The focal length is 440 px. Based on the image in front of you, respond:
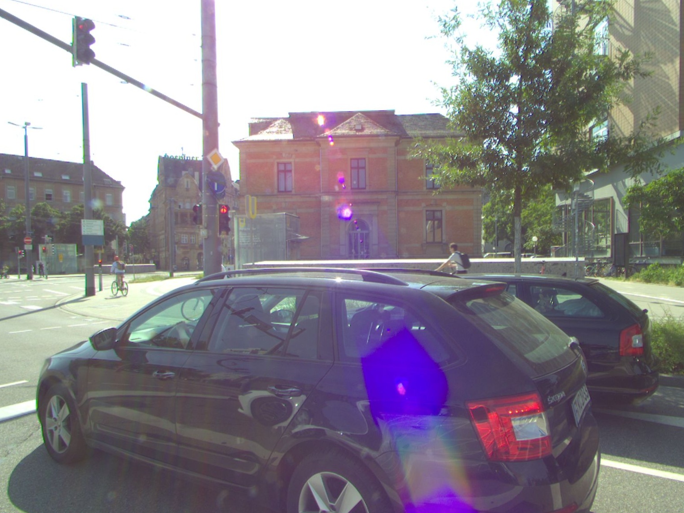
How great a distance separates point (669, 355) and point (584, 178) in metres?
3.37

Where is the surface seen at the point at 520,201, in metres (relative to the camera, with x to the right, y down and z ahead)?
(3.07, -0.90, 7.39)

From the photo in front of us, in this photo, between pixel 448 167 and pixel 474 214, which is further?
pixel 474 214

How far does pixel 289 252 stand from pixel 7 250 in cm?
7144

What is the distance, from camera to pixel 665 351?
6.04 m

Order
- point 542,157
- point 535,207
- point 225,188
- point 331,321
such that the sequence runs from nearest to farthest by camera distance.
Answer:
point 331,321 < point 542,157 < point 535,207 < point 225,188

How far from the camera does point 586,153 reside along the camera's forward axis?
6305 mm

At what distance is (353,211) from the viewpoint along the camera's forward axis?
1396 inches

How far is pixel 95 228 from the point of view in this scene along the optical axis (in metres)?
23.4

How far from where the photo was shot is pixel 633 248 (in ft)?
91.6

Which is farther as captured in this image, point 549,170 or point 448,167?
point 448,167

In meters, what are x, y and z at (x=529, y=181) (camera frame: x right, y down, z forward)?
(3.09, -1.19, 7.10)

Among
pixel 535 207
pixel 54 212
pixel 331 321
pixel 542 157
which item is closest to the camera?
pixel 331 321

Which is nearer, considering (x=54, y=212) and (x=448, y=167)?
(x=448, y=167)

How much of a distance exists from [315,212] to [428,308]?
34.9 metres

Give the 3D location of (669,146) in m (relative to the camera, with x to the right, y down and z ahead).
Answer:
(4.59, -1.48, 5.93)

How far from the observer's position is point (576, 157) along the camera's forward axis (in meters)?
6.32

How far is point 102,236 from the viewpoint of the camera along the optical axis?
23683 millimetres

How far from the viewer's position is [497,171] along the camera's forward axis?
6.75m

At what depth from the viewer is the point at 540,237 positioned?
40.4 meters

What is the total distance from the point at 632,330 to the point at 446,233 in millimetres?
32315

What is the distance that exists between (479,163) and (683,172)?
68.5ft

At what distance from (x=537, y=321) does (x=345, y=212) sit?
33486 mm
